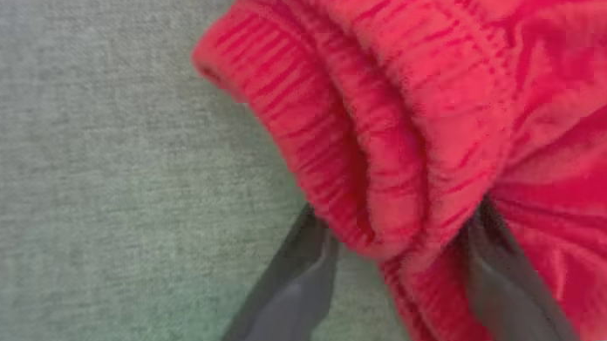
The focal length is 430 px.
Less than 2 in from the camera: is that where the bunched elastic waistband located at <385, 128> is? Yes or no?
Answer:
No
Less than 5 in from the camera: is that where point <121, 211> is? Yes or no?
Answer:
Yes
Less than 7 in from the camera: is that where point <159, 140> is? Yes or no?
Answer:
Yes
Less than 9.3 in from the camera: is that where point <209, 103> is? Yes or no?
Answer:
Yes
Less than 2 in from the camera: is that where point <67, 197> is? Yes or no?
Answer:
No
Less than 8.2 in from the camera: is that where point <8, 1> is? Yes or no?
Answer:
Yes
